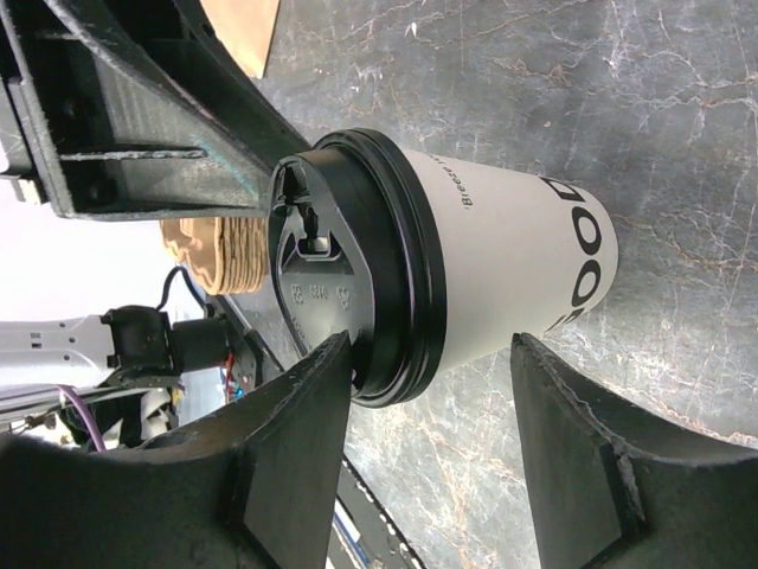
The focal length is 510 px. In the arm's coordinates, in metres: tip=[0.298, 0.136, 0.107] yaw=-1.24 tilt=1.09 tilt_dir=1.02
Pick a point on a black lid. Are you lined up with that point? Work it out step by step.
Black lid: pixel (340, 279)
Spot straight below the gripper: (431, 343)
Error right in the picture ≈ -0.011 m
Error up in the picture ≈ 0.020 m
Picture right, in the arm's axes = (cos(yaw), sin(yaw)) = (cos(-1.24), sin(-1.24)) = (0.325, -0.946)
Picture up, in the arm's axes = (-sin(yaw), cos(yaw)) = (0.946, 0.325)
Move = error right · picture right + error up · picture up = -0.011 · (0.325, -0.946) + 0.020 · (0.946, 0.325) = (0.015, 0.017) m
Goal = tip + move = (0.298, 0.136) + (0.015, 0.017) = (0.313, 0.153) m
Length of the move = √(0.015² + 0.017²) = 0.023 m
Lined up (within 0.02 m)? 0.023 ≥ 0.02, so no
